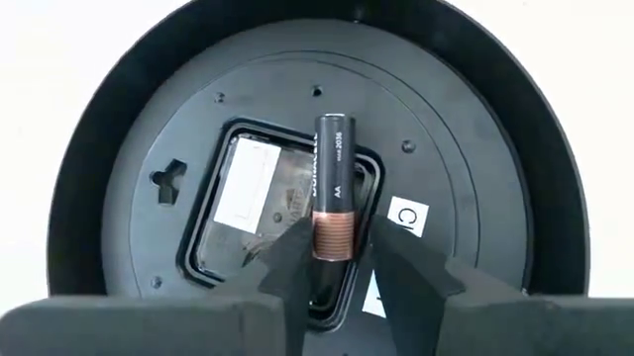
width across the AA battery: 0.5 inches
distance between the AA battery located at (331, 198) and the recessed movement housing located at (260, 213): 1.3 inches
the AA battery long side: 1.8 inches
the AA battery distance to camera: 4.0 inches
